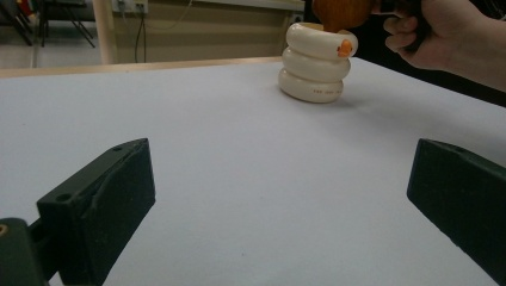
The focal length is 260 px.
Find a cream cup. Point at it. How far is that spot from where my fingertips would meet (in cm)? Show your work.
Where the fingertips would meet: pixel (276, 147), depth ≈ 11.2 cm
Cream cup: pixel (313, 92), depth ≈ 37.4 cm
Ahead = object depth − fingertip depth = 37.4 − 11.2 = 26.2 cm
Right of the fingertips ≈ 7.7 cm
Down from the fingertips ≈ -7.5 cm
Distance = √(ahead² + right² + down²) = √(26.2² + 7.7² + (-7.5)²) = 28.3 cm
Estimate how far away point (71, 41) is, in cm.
280.7
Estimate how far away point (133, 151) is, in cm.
7.9
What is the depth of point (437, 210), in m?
0.09
